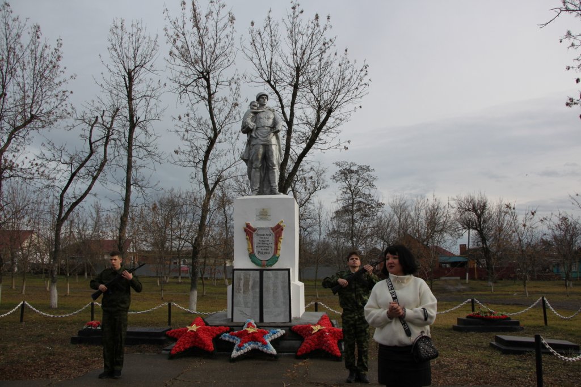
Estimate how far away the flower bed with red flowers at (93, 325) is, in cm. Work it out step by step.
Edge pixels: (83, 326), (100, 326)
True size: about 33.8 cm
Size in pixels = 100 - 83 = 17 px
Focal length: about 440 px
Depth = focal length * true size / size in pixels = 440 * 33.8 / 17 = 874.8 cm
